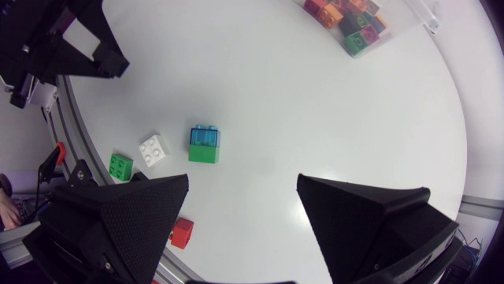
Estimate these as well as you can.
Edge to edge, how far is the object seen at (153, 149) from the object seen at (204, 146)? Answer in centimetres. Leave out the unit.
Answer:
3.3
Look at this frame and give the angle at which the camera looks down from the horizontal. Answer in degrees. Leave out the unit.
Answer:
87
